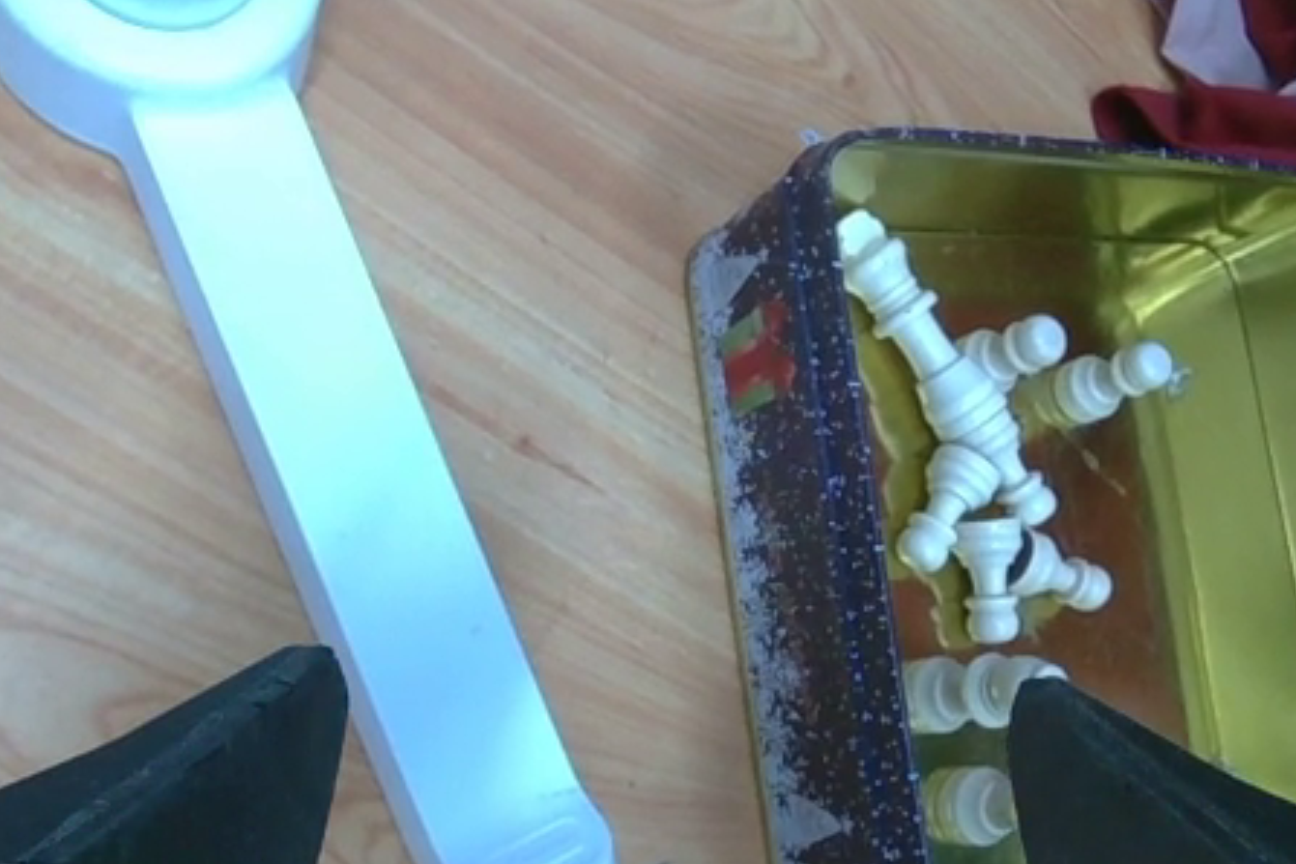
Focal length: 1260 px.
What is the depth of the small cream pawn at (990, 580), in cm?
28.2
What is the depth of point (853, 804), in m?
0.23
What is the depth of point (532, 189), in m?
0.27
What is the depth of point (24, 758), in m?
0.21
